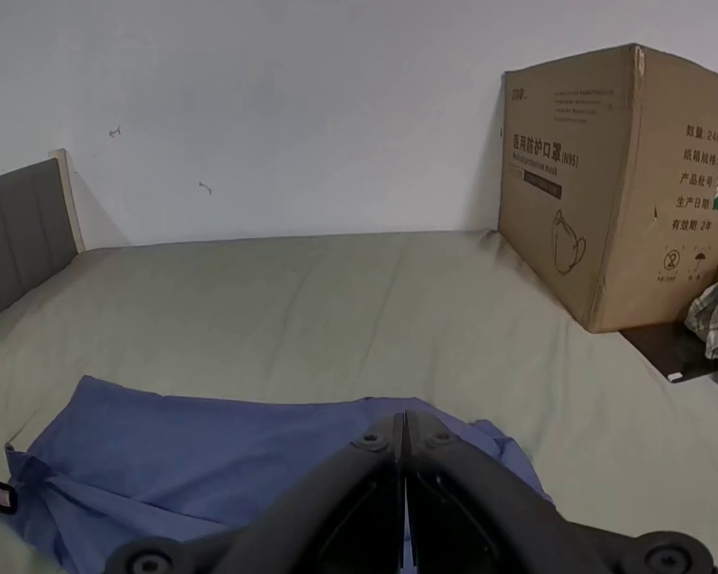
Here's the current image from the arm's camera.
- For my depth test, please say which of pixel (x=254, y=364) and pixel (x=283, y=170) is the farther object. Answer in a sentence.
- Pixel (x=283, y=170), it's more distant.
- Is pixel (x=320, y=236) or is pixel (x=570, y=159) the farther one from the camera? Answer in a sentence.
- That would be pixel (x=320, y=236).
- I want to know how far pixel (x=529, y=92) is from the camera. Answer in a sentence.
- I'd estimate 0.744 m.
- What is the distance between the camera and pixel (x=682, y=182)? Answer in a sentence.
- I'd estimate 0.419 m.
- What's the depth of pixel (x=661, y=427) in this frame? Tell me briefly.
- 0.344 m, roughly.
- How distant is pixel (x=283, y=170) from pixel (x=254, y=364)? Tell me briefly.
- roughly 0.678 m
